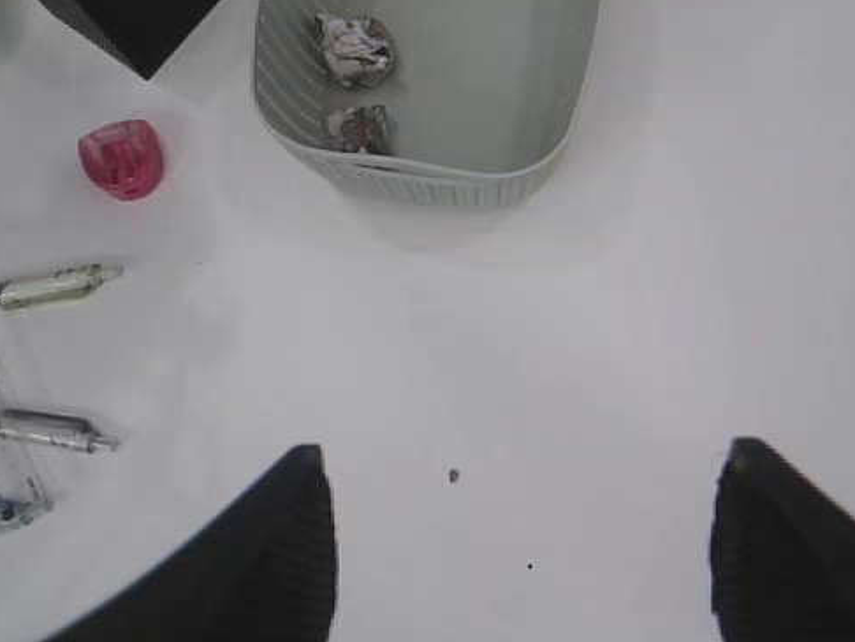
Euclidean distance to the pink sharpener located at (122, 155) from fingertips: 411 mm
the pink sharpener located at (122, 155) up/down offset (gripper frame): down: 55 mm
